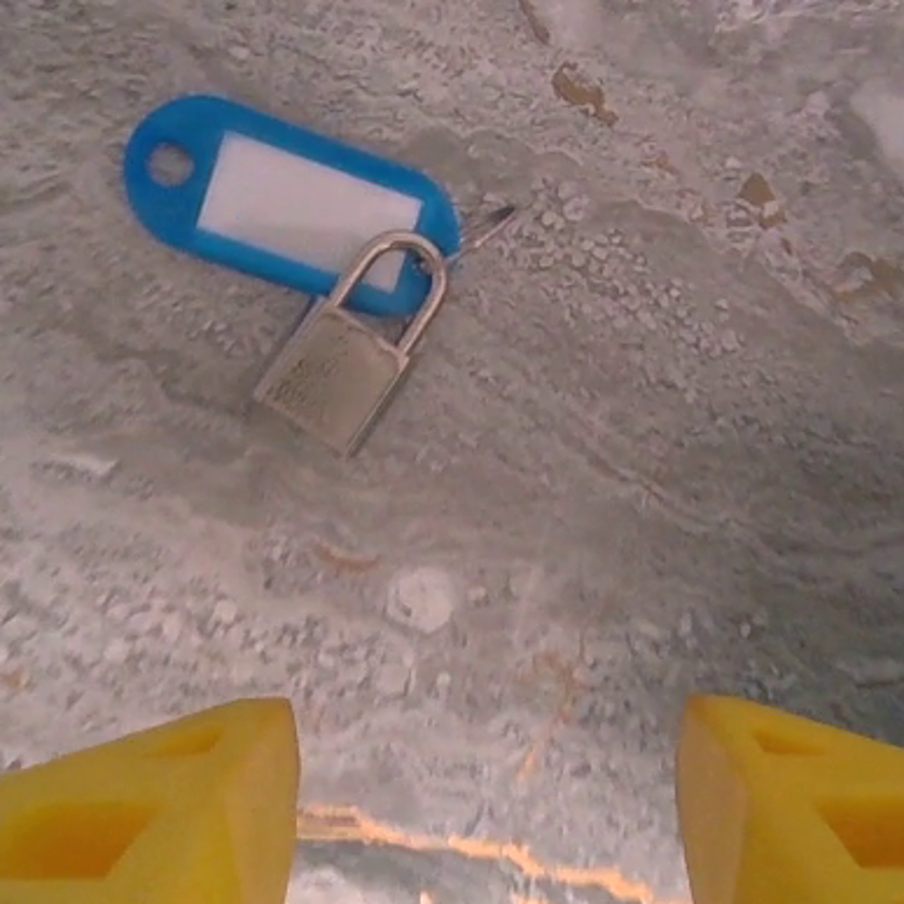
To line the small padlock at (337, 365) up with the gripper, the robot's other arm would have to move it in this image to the right.
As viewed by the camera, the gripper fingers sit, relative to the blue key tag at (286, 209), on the right.
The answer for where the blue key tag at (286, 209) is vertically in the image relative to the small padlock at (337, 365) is up.
